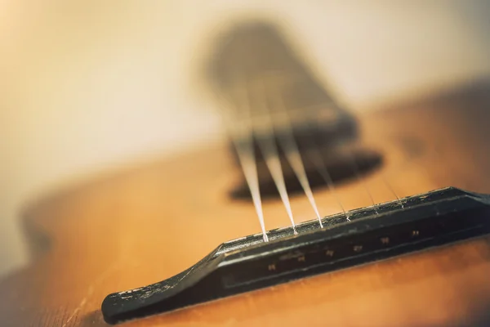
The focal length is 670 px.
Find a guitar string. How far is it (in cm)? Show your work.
Pixel: (271, 152)
Edge pixels: (248, 82), (296, 234)
Size in pixels = sqrt((296 - 248)**2 + (234 - 82)**2) = 159 px
Physical size ~ 10.0 cm
Distance = focal length * physical size / size in pixels = 670 * 10.0 / 159 = 42.1 cm
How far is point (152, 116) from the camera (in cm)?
50.7
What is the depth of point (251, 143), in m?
0.432
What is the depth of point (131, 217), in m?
0.387
